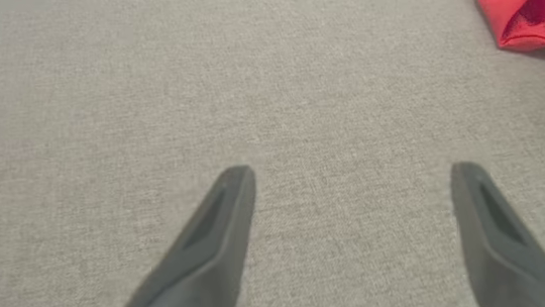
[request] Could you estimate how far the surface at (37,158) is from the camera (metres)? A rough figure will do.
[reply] 0.22 metres.
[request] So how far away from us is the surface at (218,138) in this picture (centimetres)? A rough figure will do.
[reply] 22 centimetres.
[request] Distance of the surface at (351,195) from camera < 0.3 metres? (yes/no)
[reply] Yes.
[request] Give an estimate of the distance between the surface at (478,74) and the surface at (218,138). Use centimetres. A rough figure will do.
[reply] 15 centimetres.
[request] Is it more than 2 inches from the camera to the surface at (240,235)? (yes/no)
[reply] Yes.
